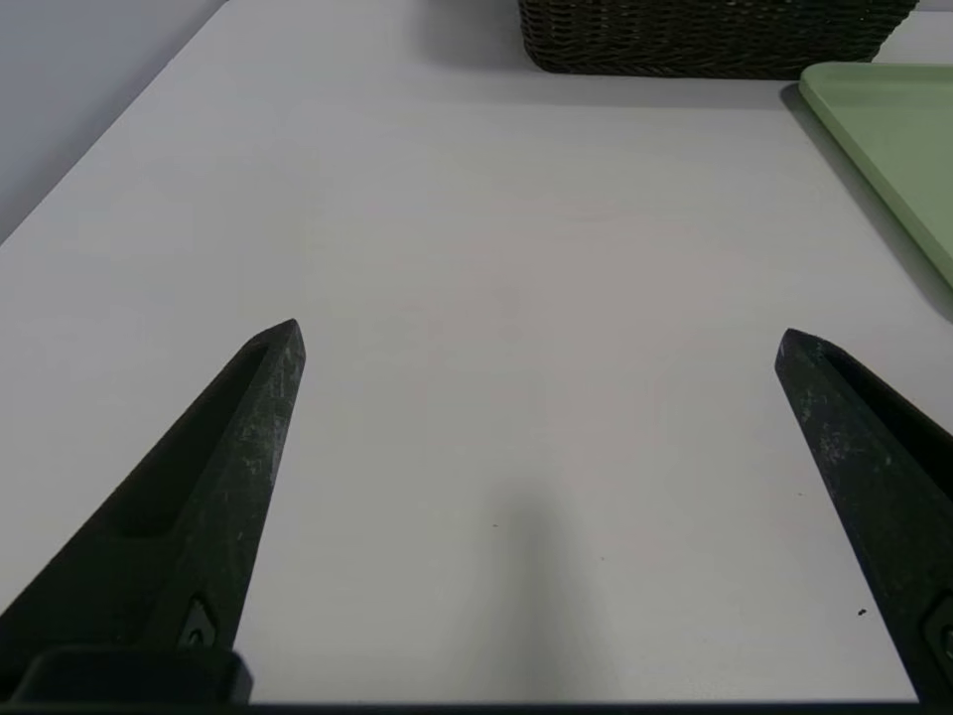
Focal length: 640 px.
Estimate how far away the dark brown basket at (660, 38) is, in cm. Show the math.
Physical size: about 23.4 cm
Opposite edges: (524, 39), (884, 39)
Size in the image = 884 - 524 = 360 px
Depth = focal length * physical size / size in the image = 640 * 23.4 / 360 = 41.6 cm
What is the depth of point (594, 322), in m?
0.26
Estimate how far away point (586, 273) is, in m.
0.28
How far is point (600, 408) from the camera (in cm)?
22.7
